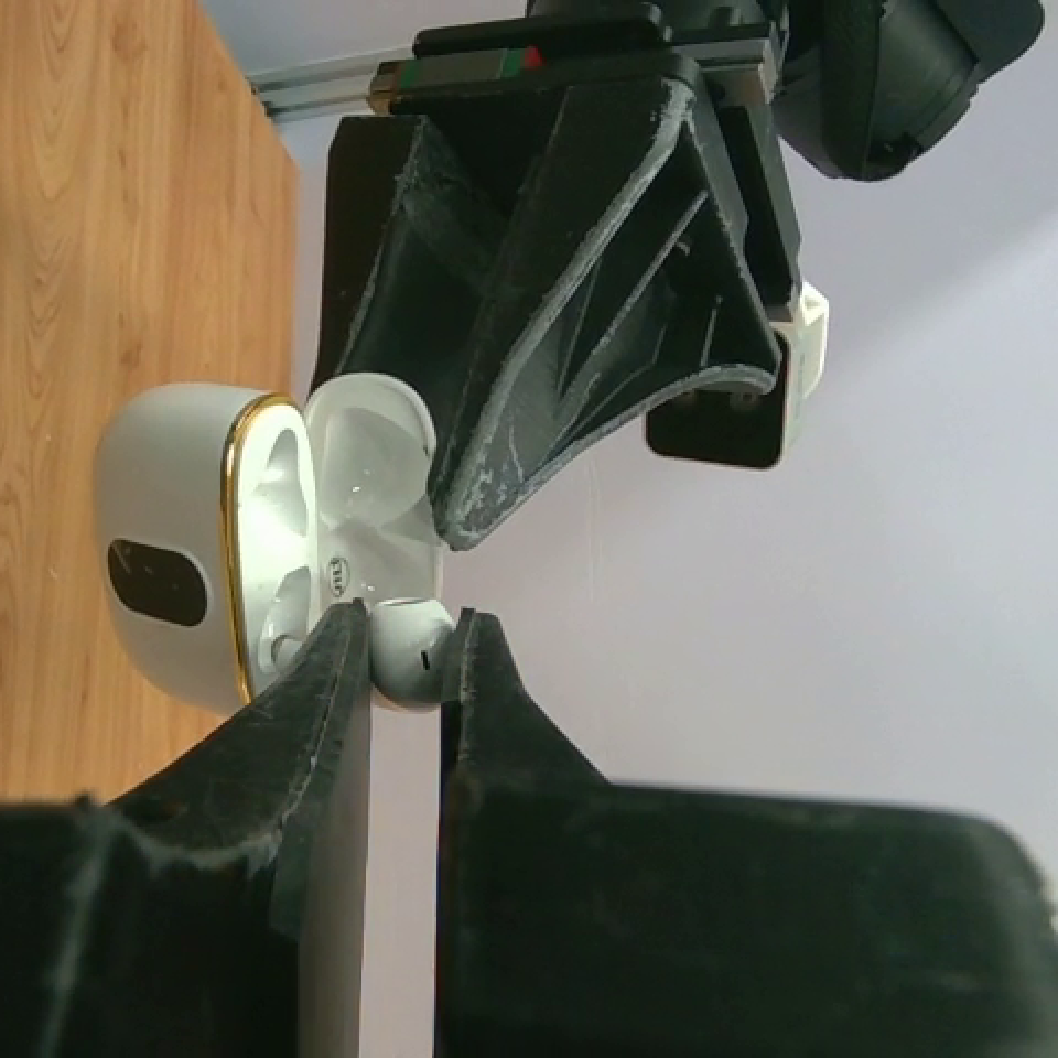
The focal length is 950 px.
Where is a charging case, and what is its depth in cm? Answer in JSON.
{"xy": [261, 497], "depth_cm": 13.6}
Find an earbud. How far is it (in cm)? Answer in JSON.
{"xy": [408, 622], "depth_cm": 13.6}
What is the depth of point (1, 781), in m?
0.398
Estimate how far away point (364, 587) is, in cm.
15.7
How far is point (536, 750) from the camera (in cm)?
9.0
